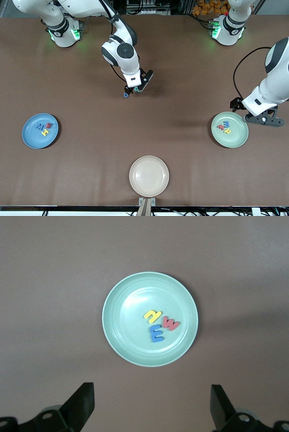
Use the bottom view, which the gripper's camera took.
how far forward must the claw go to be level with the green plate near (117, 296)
approximately 0.267 meters
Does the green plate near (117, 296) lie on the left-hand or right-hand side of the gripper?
left
